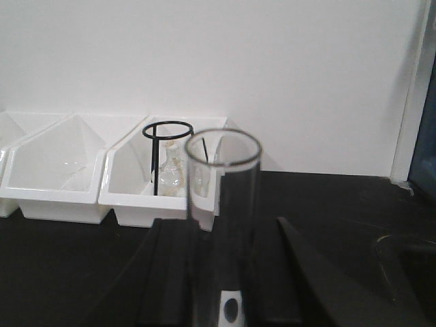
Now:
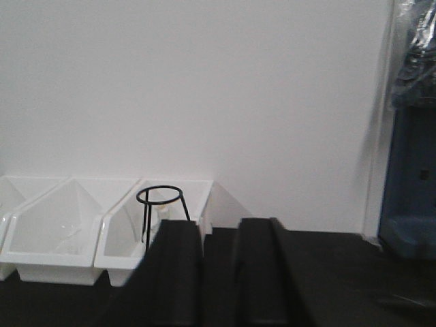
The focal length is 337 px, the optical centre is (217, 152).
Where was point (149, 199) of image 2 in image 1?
[157, 134]
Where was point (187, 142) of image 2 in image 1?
[199, 74]
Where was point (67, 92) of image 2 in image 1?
[64, 16]
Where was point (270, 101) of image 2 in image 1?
[294, 24]
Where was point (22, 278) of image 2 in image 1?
[25, 216]
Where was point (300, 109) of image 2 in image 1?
[330, 33]
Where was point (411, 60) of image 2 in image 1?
out of view
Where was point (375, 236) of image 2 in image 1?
[405, 179]
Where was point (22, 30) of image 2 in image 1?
out of view
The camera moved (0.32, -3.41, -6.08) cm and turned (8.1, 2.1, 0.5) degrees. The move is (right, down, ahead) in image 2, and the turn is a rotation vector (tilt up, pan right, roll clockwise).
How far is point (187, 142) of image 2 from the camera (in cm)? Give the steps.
Match in image 1: (199, 74)
Lens distortion: small
Without the rotation = (199, 74) rotated by (-8.1, -2.1, -0.5) degrees = (187, 123)
Parallax in y = 123 − 142 = -19 px
Pixels from centre = 123 − 152 = -29 px
Depth = (focal length × move down − pixels from centre × move ahead) / parallax = (337 × (-3.41) − (-29) × (-6.08)) / (-19) = (-1149.17 − 176.32) / (-19) = -1325.49 / (-19) = 69.8 cm
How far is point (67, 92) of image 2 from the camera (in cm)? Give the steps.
Match in image 1: (64, 16)
Lens distortion: small
Without the rotation = (64, 16) rotated by (-8.1, -2.1, -0.5) degrees = (55, 68)
Parallax in y = 68 − 92 = -24 px
Pixels from centre = 68 − 152 = -84 px
Depth = (focal length × move down − pixels from centre × move ahead) / parallax = (337 × (-3.41) − (-84) × (-6.08)) / (-24) = (-1149.17 − 510.72) / (-24) = -1659.89 / (-24) = 69.2 cm
